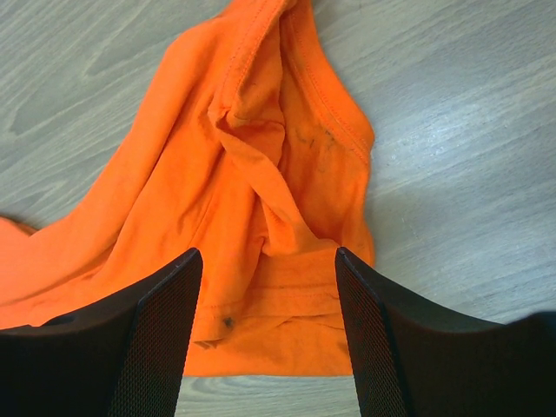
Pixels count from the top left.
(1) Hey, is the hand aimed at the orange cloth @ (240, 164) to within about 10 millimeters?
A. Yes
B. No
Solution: B. No
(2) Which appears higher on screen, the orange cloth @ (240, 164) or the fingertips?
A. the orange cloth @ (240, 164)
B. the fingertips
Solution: A. the orange cloth @ (240, 164)
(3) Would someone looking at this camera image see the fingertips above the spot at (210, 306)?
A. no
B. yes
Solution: B. yes
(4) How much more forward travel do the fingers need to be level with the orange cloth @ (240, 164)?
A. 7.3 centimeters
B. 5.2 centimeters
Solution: A. 7.3 centimeters
